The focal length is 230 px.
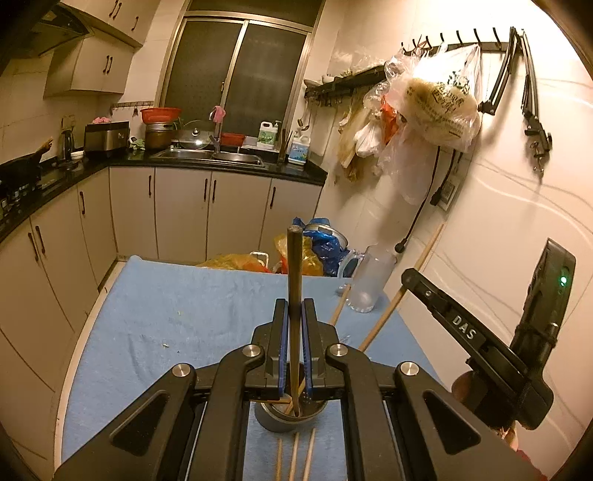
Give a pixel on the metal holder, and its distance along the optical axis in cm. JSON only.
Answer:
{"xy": [291, 414], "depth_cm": 20.5}

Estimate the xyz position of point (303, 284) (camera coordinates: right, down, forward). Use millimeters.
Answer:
(21, 96, 574)

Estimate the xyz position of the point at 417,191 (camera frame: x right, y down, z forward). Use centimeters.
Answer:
(37.4, -17.1, 61.2)

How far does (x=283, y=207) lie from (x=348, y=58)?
3.911 ft

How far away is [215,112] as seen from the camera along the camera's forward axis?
1280 mm

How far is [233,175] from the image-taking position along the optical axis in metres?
1.273

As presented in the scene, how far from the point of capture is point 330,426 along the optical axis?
271 millimetres

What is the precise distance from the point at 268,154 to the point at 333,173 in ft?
2.203

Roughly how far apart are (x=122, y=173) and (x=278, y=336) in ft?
4.973

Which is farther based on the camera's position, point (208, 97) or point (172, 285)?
point (208, 97)

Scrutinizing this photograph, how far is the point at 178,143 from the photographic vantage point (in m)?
1.507

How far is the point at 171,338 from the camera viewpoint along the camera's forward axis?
1.104ft

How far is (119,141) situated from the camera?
0.989m

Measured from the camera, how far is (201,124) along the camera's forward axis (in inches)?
60.44

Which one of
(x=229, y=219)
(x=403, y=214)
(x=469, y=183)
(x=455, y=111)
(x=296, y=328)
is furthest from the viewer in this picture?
(x=229, y=219)

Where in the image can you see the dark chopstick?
(295, 296)

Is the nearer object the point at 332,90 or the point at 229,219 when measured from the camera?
the point at 332,90

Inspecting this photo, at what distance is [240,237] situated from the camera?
4.926ft

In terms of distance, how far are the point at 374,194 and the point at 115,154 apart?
60.85 inches
